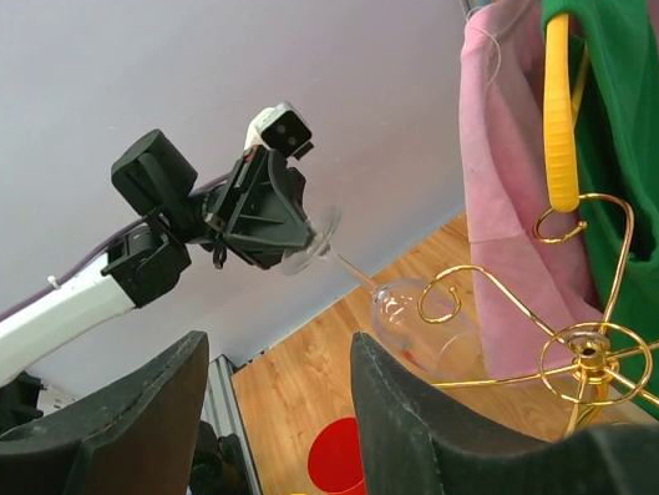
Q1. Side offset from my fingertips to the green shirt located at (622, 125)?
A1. Right: 8.3 inches.

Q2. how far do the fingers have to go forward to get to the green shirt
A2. About 7.5 inches.

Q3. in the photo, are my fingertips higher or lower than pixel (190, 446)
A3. Higher.

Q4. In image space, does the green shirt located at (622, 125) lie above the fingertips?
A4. Yes.

